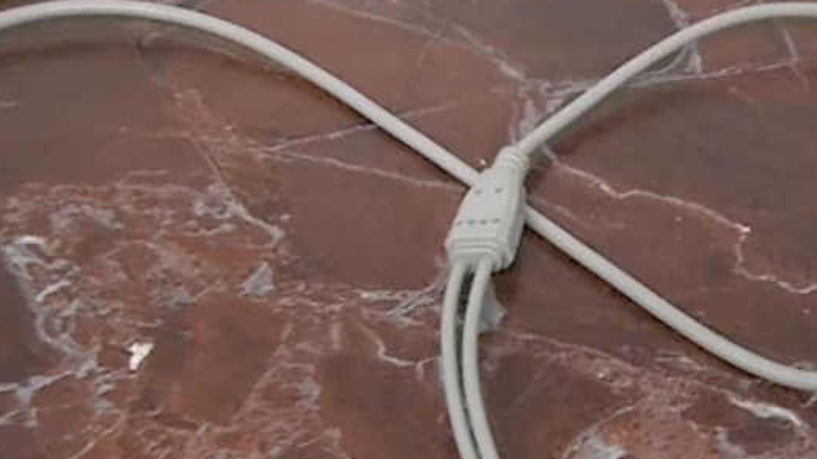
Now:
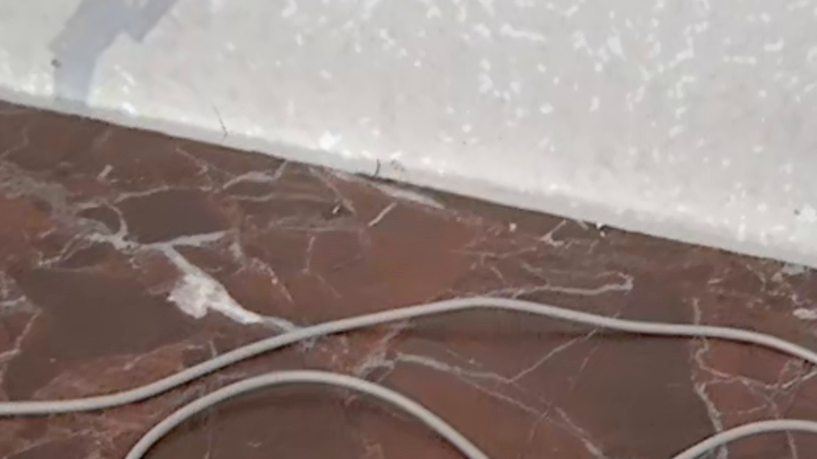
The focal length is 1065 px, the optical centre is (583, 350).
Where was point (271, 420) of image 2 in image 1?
[31, 73]
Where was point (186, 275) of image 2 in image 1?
out of view
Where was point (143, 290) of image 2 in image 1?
out of view
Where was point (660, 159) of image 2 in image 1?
out of view
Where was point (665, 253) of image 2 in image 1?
out of view
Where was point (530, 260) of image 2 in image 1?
out of view
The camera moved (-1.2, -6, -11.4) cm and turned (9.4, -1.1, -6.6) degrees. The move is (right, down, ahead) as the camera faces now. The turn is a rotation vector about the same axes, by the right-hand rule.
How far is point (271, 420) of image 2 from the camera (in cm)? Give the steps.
Same point in image 1: (31, 73)
Lens distortion: small, but non-square pixels can throw off triangulation
Depth ≈ 39.1 cm
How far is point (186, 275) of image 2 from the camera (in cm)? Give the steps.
Same point in image 1: out of view, so can't triangulate
Depth ≈ 43.7 cm
